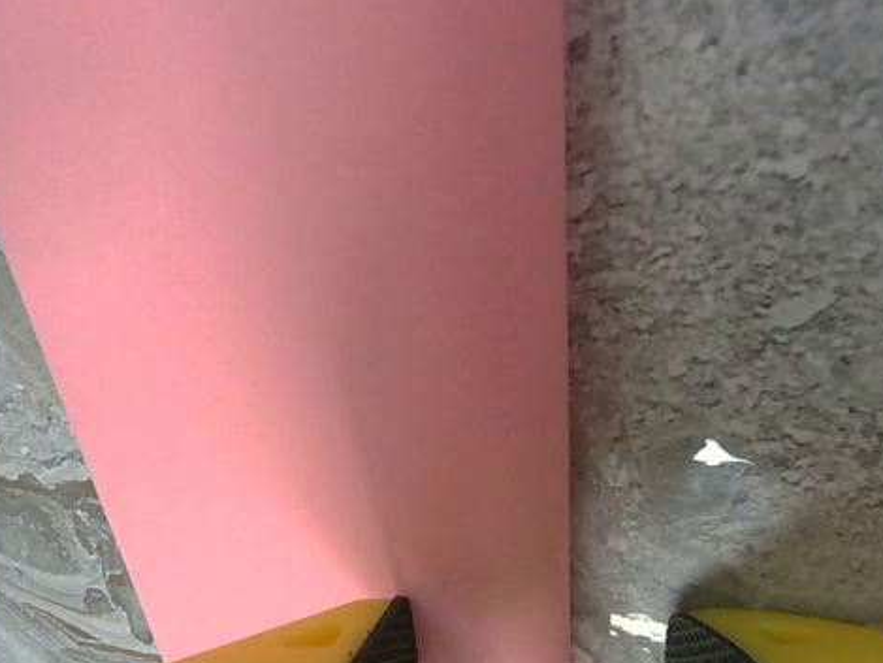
What's the fingertip-to-target distance if the target is the paper @ x=302, y=234?
Options: 122 millimeters | 57 millimeters
57 millimeters
